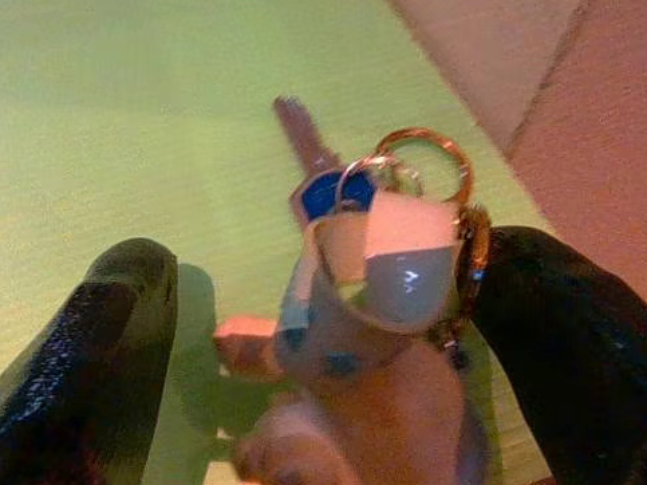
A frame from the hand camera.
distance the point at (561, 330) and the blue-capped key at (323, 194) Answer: 6.1 cm
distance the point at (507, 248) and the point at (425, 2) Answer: 9.9 cm
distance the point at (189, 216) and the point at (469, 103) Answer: 8.2 cm
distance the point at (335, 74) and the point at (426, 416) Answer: 10.5 cm
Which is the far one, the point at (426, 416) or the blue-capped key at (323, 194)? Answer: the blue-capped key at (323, 194)
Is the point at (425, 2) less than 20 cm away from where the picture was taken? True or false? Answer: true
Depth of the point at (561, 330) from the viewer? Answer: 7.4 cm
